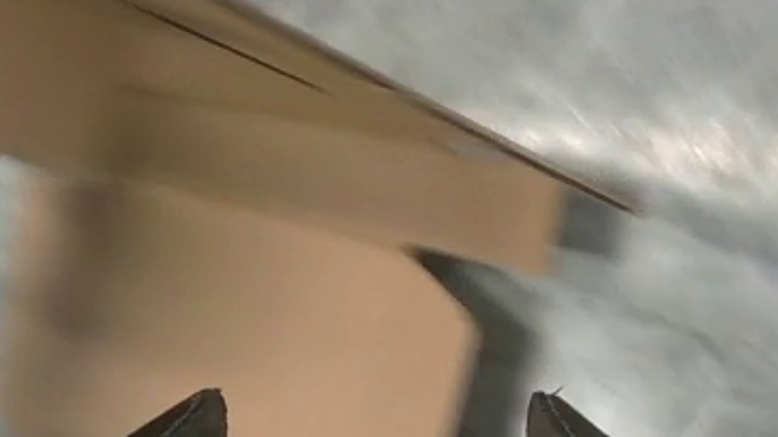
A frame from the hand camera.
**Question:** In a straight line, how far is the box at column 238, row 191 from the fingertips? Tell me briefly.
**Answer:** Roughly 0.154 meters.

